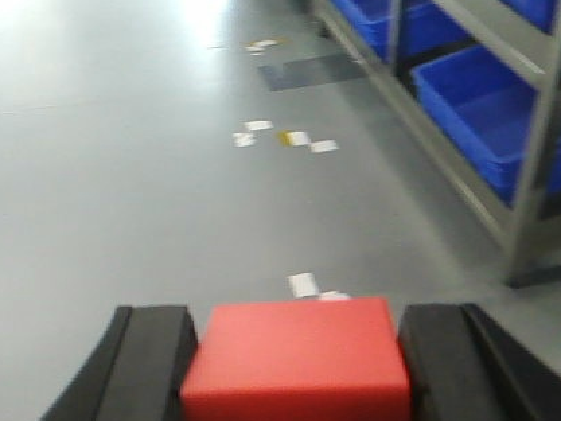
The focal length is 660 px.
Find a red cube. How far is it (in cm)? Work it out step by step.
Location: (297, 386)
Endpoints: (185, 408), (409, 405)
Size in the image = √((409 − 185)² + (408 − 405)²) = 224 px
Actual size ≈ 3.2 cm
Depth = focal length × actual size / size in the image = 660 × 3.2 / 224 = 9.4 cm
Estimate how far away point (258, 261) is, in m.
1.540
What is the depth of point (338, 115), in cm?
203.4
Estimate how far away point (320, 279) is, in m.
1.501
